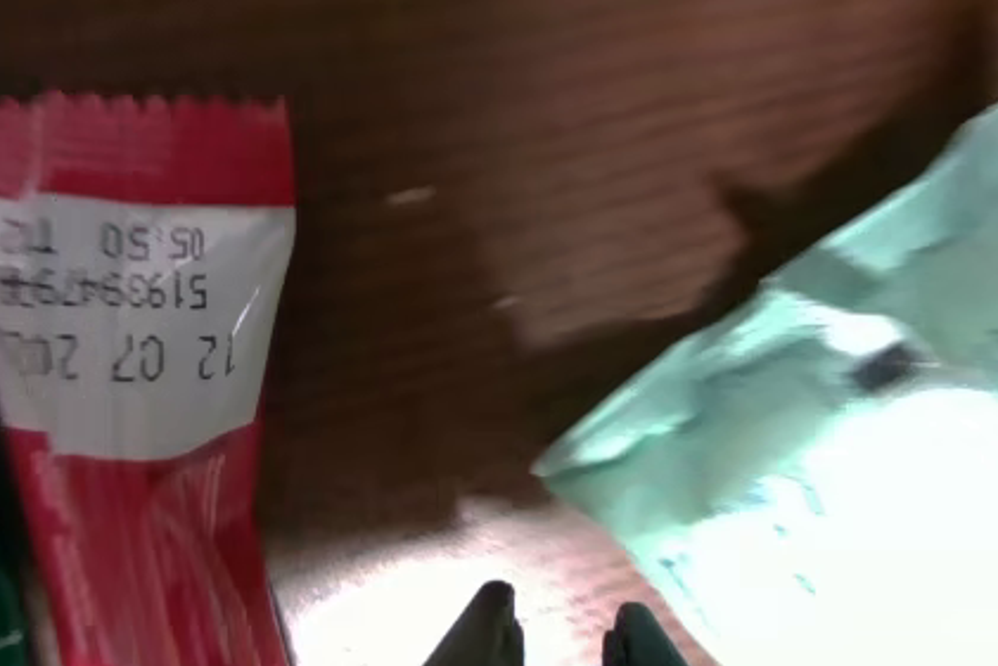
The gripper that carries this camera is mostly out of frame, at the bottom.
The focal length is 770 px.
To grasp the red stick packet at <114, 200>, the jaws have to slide left.
